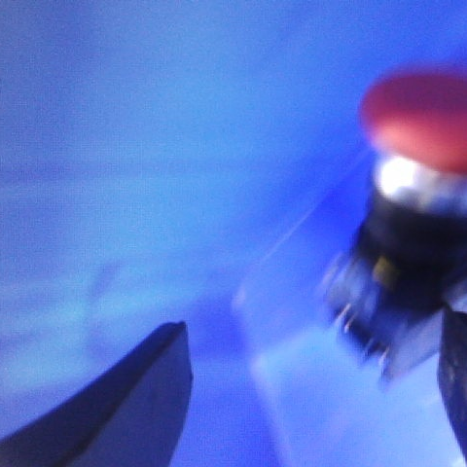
Q: Which horizontal and vertical shift centers the end effector on the red button?
A: Correction is 29 mm right and 55 mm up.
Q: What's the z-distance of the red button from the camera?
A: Somewhere near 100 mm.
